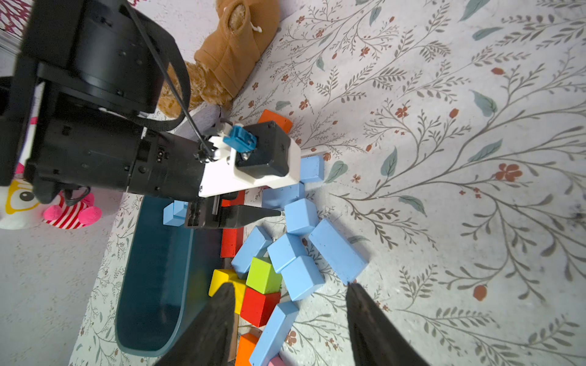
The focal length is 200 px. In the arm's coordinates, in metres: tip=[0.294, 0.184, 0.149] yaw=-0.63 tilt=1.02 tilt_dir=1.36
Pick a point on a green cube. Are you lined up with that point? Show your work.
Green cube: at (263, 275)
Going straight down, the gripper lands at: (370, 288)
Error right in the picture ≈ -0.109 m
Error up in the picture ≈ 0.011 m
Picture right, in the arm's axes = (cos(yaw), sin(yaw)) = (cos(-0.63), sin(-0.63)) = (0.808, -0.589)
Picture up, in the arm's axes = (-sin(yaw), cos(yaw)) = (0.589, 0.808)
Move = error right * picture right + error up * picture up = -0.109 * (0.808, -0.589) + 0.011 * (0.589, 0.808) = (-0.082, 0.073) m
Target = tip + move = (0.294, 0.184) + (-0.082, 0.073) = (0.212, 0.257) m
Length of the move = sqrt((-0.082)^2 + 0.073^2) = 0.110 m
Lined up (within 0.02 m)? 0.110 >= 0.02, so no
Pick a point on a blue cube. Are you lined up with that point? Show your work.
Blue cube: at (305, 275)
Going straight down, the gripper lands at: (370, 288)
Error right in the picture ≈ -0.055 m
Error up in the picture ≈ 0.011 m
Picture right, in the arm's axes = (cos(yaw), sin(yaw)) = (cos(-0.63), sin(-0.63)) = (0.808, -0.589)
Picture up, in the arm's axes = (-sin(yaw), cos(yaw)) = (0.589, 0.808)
Move = error right * picture right + error up * picture up = -0.055 * (0.808, -0.589) + 0.011 * (0.589, 0.808) = (-0.038, 0.041) m
Target = tip + move = (0.294, 0.184) + (-0.038, 0.041) = (0.256, 0.225) m
Length of the move = sqrt((-0.038)^2 + 0.041^2) = 0.056 m
Lined up (within 0.02 m)? 0.056 >= 0.02, so no
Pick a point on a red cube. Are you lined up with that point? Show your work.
Red cube: at (260, 306)
Going straight down, the gripper lands at: (370, 288)
Error right in the picture ≈ -0.112 m
Error up in the picture ≈ -0.018 m
Picture right, in the arm's axes = (cos(yaw), sin(yaw)) = (cos(-0.63), sin(-0.63)) = (0.808, -0.589)
Picture up, in the arm's axes = (-sin(yaw), cos(yaw)) = (0.589, 0.808)
Move = error right * picture right + error up * picture up = -0.112 * (0.808, -0.589) + (-0.018) * (0.589, 0.808) = (-0.101, 0.051) m
Target = tip + move = (0.294, 0.184) + (-0.101, 0.051) = (0.193, 0.235) m
Length of the move = sqrt((-0.101)^2 + 0.051^2) = 0.113 m
Lined up (within 0.02 m)? 0.113 >= 0.02, so no
